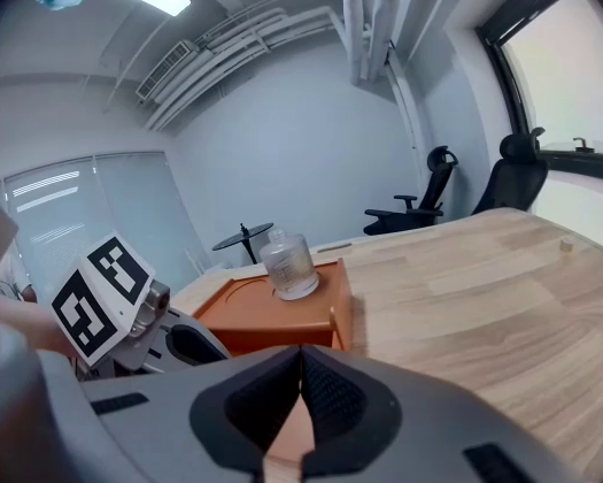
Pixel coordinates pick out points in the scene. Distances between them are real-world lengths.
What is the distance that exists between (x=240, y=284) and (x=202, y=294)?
32.9cm

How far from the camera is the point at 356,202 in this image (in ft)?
6.53

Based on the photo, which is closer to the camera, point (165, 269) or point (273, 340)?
point (273, 340)

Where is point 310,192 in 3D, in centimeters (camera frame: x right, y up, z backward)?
(11.1, 59.2, -208.2)

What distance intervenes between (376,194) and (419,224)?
84.4cm

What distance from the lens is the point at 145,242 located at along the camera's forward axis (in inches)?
68.10

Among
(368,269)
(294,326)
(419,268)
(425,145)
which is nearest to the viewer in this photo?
(294,326)

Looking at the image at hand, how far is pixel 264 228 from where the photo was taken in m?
1.91

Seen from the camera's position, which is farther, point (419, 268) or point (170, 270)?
point (170, 270)

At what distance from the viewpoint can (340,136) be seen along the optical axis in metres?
1.80

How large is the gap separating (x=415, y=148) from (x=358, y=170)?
65.1 cm

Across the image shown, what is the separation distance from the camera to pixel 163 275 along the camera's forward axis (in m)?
1.86

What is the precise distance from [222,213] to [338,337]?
2.58m

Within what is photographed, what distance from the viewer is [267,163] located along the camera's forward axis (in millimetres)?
2075

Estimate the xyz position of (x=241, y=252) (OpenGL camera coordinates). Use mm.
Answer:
(-916, -159, -2582)

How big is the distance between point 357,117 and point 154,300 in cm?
224.3

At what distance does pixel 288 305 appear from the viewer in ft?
0.73

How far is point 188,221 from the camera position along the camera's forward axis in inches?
95.14

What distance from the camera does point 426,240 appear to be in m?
0.41

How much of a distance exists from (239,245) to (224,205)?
0.63 metres

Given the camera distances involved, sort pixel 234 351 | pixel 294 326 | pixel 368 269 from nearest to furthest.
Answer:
pixel 294 326
pixel 234 351
pixel 368 269

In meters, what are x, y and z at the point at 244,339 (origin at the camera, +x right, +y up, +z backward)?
(-0.078, -0.131, -0.205)
